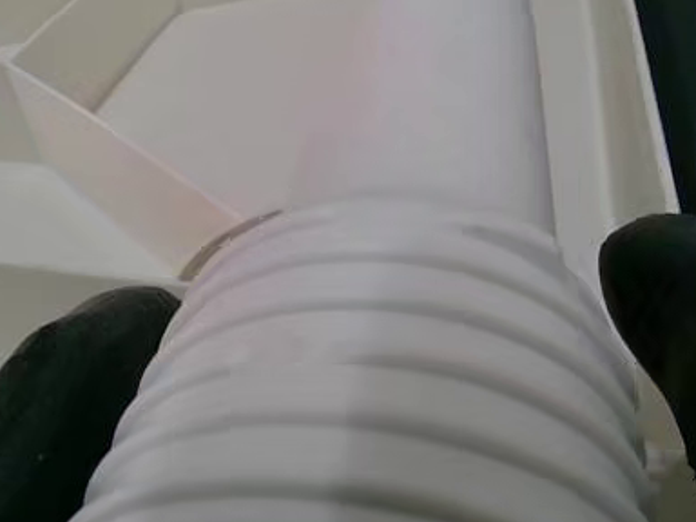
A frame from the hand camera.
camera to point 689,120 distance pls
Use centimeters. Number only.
22.4

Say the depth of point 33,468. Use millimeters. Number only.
64

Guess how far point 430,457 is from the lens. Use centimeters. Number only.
5.5

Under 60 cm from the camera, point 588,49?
yes

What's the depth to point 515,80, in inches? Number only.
4.4

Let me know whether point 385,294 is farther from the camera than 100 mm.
no

